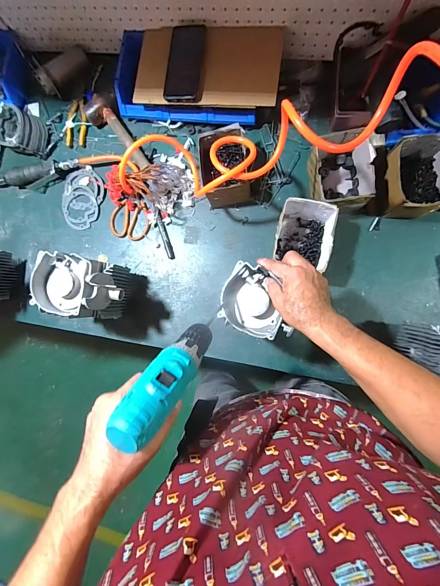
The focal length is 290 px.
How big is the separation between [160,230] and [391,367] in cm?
57.7

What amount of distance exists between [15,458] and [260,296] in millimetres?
1728

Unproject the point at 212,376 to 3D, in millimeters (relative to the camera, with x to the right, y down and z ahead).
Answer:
(-24, 279, 976)

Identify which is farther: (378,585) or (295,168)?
(295,168)

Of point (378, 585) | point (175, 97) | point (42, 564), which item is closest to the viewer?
point (378, 585)

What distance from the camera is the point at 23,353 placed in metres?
1.503

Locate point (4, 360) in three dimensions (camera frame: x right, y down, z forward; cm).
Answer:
(-114.3, 36.1, 154.7)

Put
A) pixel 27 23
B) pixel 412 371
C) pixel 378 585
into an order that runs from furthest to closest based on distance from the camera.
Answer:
pixel 27 23 > pixel 412 371 > pixel 378 585

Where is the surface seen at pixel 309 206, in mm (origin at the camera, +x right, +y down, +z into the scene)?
(195, -189, 632)

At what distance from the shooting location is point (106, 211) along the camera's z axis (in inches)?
29.79

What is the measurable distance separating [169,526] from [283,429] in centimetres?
15.0

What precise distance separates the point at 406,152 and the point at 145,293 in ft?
2.167

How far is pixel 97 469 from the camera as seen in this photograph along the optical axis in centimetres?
30.1

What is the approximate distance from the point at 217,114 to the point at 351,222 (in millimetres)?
403

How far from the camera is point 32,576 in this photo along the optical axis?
0.840ft

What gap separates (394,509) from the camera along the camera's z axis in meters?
0.186

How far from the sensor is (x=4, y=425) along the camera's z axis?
60.11 inches

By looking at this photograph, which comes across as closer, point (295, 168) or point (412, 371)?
point (412, 371)

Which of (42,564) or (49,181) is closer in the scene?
(42,564)

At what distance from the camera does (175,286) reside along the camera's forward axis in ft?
2.382

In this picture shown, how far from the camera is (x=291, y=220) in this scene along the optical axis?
27.04 inches

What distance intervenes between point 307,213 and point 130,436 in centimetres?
56.8

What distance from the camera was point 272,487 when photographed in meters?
0.246
